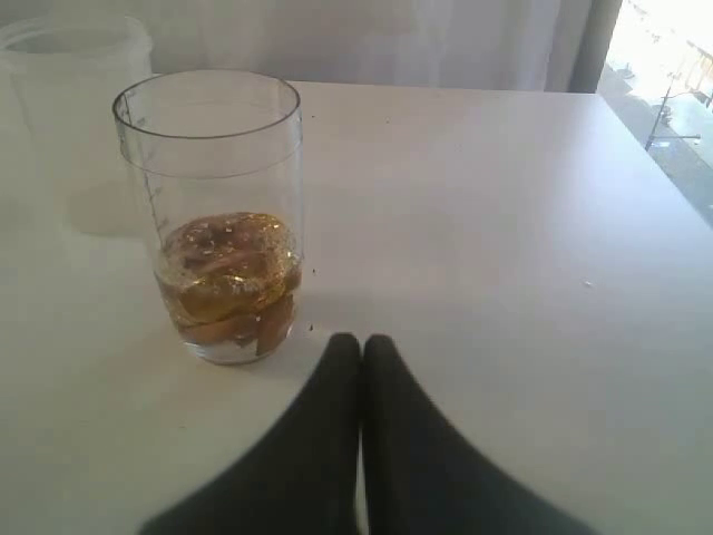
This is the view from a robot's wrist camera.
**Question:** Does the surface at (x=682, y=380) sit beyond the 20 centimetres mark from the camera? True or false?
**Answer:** true

